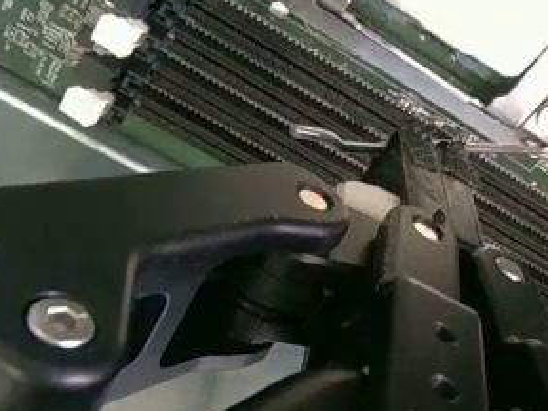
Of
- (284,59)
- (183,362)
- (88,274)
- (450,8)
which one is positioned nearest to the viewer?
(88,274)

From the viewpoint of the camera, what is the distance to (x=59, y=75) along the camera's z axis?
0.635 feet

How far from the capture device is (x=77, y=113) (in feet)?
0.58

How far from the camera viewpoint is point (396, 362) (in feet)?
0.27

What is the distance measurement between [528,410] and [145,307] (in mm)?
49

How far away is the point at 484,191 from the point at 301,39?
0.06 m

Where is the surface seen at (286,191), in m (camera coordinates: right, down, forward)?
(0.002, -0.002, 0.110)

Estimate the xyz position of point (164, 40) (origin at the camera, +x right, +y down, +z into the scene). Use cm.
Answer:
(-2.5, -3.8, 17.8)

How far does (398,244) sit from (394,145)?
0.04 metres

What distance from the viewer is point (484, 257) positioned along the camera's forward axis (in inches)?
4.77

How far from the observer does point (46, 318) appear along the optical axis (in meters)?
0.07

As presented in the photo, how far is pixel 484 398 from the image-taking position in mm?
82

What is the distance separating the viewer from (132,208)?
0.09 meters

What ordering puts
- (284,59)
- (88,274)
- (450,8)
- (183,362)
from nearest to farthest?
(88,274)
(183,362)
(450,8)
(284,59)

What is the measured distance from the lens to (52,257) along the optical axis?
8.0 centimetres

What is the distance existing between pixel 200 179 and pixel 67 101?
0.08 metres

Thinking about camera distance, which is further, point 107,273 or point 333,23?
point 333,23

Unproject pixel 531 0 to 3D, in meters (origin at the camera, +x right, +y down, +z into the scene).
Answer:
(0.054, -0.043, 0.155)

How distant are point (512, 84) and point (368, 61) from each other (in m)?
0.03

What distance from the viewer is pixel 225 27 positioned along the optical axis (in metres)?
0.17

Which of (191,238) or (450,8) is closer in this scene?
(191,238)

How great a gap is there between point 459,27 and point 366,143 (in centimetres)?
4.0
